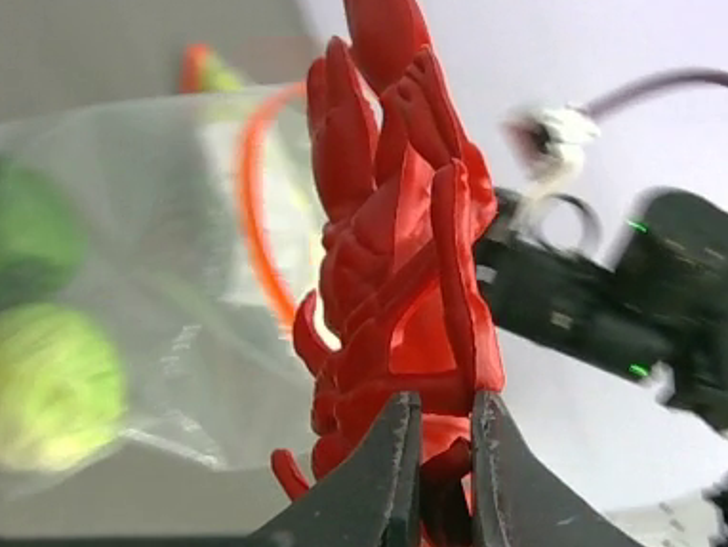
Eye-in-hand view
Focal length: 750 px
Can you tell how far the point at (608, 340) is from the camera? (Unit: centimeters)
42.4 cm

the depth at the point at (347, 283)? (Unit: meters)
0.174 m

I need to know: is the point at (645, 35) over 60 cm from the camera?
yes

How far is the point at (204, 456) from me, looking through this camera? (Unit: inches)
24.2 in

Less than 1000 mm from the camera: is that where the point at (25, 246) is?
yes

